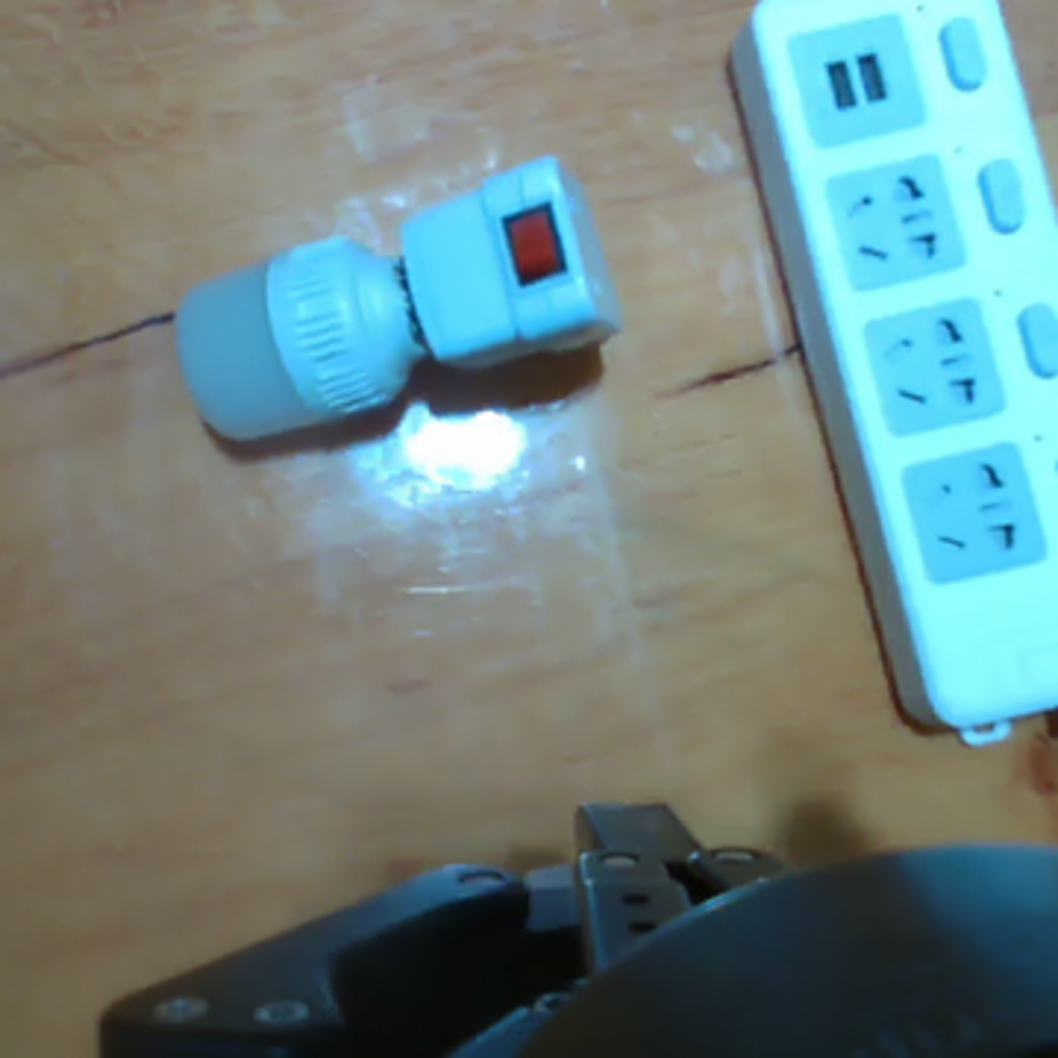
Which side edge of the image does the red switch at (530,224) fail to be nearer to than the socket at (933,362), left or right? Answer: Right.
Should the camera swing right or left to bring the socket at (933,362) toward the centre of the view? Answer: Right.
